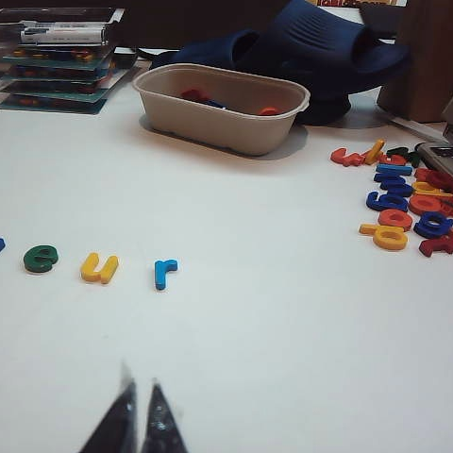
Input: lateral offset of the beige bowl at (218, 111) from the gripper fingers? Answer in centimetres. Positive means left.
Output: -3.7
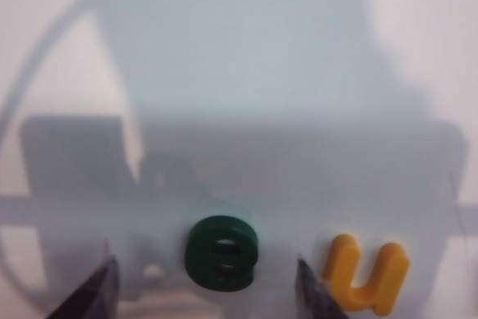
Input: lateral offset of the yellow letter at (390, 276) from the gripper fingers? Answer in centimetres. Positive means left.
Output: -5.4
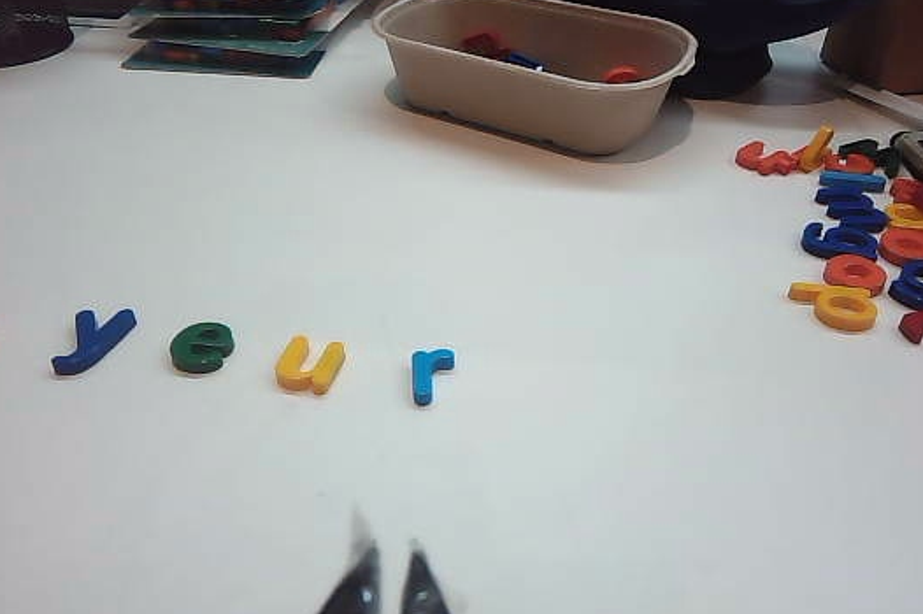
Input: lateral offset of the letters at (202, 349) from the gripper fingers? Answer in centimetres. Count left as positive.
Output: +9.6
